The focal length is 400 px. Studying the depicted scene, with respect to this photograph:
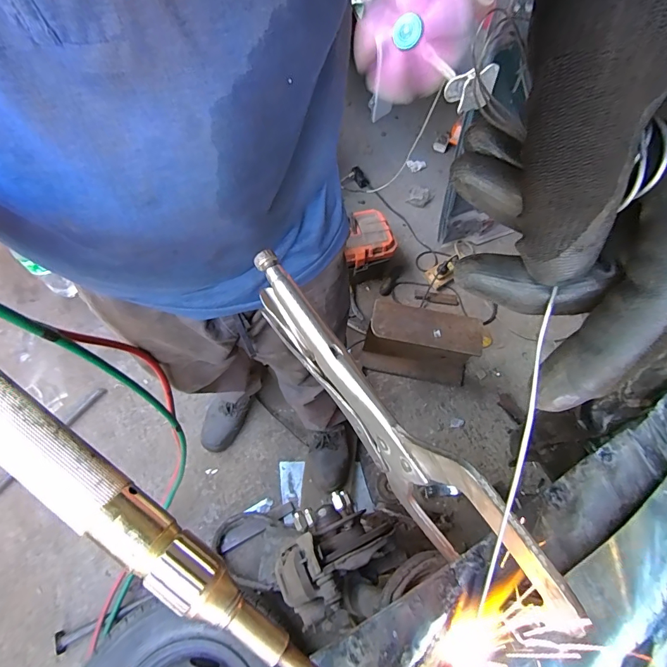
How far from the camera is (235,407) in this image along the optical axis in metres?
1.191

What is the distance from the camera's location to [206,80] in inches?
7.92

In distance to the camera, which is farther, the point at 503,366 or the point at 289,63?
the point at 503,366

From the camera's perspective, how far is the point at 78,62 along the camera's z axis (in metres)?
0.181

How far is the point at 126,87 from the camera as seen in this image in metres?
0.194

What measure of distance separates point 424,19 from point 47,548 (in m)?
1.719

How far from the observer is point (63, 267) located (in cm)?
31.7

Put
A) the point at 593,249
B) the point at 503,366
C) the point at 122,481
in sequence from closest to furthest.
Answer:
the point at 593,249
the point at 122,481
the point at 503,366

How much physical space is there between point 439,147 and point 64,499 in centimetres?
207.3

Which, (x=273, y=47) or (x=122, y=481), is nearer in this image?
(x=122, y=481)

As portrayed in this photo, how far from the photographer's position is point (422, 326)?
3.804 ft

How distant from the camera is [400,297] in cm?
151.2

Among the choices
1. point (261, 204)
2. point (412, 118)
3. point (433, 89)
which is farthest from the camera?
point (412, 118)

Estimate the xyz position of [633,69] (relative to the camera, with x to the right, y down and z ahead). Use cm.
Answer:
(7.4, -6.5, 9.7)

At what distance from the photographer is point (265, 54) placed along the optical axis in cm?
20.8

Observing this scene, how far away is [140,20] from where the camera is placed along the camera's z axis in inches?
6.65

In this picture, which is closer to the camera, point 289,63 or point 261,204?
point 289,63

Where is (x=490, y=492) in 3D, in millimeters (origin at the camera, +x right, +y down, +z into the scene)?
(68, 69, 172)

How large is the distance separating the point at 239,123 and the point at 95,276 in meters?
0.189

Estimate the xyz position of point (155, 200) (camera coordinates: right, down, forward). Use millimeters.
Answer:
(-117, -87, 260)

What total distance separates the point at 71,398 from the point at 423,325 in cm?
116.1

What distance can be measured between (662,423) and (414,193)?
1.588 meters

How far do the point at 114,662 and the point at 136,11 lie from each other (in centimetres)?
116.4
